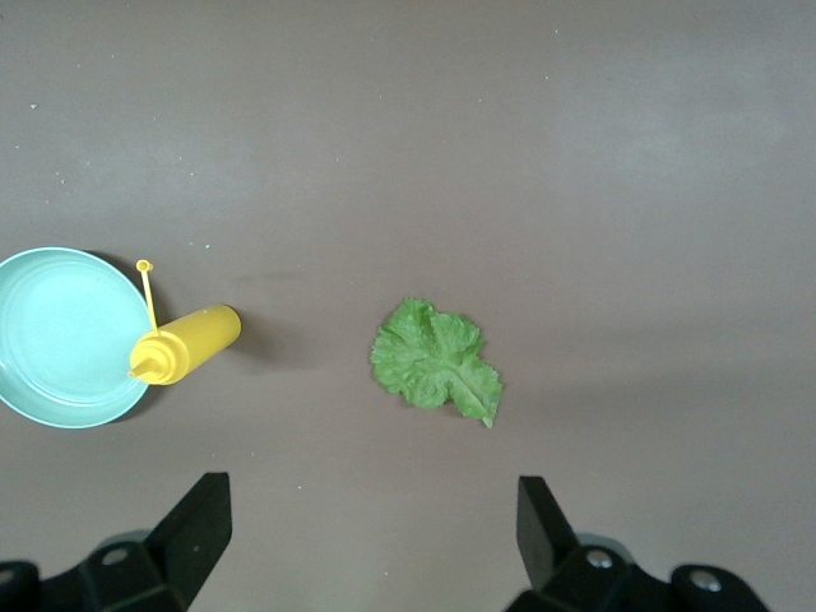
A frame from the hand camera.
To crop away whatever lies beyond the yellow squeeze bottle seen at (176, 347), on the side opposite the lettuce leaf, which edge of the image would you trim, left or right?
left
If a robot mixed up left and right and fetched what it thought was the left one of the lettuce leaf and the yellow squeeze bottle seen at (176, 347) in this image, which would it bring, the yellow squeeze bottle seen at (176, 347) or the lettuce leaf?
the lettuce leaf
